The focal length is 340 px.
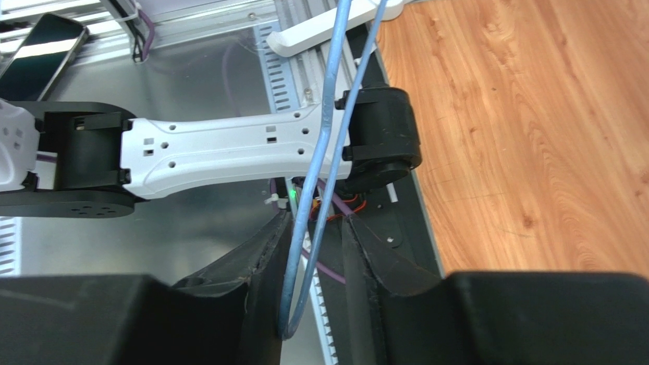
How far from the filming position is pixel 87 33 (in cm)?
48.4

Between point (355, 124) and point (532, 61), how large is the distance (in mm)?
336

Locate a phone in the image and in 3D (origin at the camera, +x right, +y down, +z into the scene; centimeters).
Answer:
(34,47), at (-41.6, -19.4, 46.7)

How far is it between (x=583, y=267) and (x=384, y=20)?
0.409 metres

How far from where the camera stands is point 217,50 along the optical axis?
482mm

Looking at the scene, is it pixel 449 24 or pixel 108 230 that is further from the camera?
pixel 449 24

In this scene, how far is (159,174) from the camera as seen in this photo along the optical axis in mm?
261

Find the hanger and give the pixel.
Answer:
[325,136]

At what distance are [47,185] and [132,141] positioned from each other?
75 millimetres

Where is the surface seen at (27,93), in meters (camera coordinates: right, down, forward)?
(-0.408, -0.122, 0.447)

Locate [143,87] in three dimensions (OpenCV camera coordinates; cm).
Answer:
(-25.6, -13.4, 46.6)

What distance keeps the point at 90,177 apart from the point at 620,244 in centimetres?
55.5

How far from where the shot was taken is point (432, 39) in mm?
484

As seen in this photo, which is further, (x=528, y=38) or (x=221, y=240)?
(x=528, y=38)

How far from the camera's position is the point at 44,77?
45.5 centimetres

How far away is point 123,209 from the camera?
288 millimetres

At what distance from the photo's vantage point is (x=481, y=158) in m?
0.432

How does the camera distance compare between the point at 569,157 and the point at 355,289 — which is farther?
the point at 569,157

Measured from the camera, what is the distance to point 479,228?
1.334 ft
